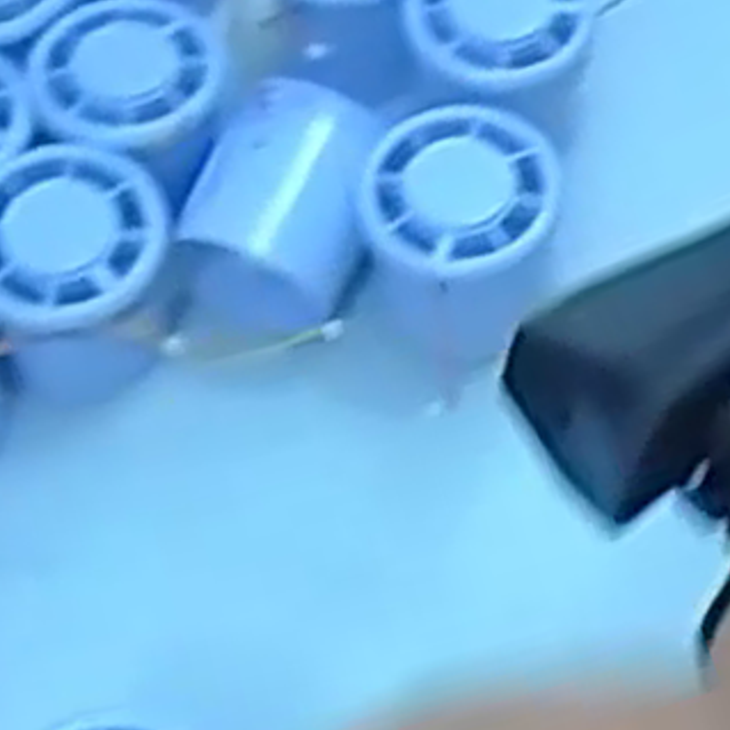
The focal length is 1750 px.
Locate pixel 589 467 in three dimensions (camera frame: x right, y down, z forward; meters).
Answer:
(0.032, 0.015, 0.254)

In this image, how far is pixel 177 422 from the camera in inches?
20.48

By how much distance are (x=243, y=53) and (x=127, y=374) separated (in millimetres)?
99

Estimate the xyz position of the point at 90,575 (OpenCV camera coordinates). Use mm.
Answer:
(-80, 61, 524)

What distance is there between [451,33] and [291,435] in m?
0.128

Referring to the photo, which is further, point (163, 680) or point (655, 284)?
point (163, 680)

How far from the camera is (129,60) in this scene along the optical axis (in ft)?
1.675

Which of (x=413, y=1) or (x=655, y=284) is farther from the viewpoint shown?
(x=413, y=1)

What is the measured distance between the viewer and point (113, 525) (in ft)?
1.713

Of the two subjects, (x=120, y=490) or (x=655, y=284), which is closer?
(x=655, y=284)

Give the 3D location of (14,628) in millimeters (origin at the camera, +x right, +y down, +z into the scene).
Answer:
(-101, 75, 521)

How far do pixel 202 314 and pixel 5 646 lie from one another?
0.111 meters

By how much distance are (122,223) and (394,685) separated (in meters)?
0.162

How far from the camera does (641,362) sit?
23.9cm

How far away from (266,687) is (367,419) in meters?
0.085

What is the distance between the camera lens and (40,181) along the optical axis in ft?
1.596

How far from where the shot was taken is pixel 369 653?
1.758ft

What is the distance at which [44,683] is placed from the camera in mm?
526

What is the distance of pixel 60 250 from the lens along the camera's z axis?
1.573 feet

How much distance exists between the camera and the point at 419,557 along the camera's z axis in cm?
53.3

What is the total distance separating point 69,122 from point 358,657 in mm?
180
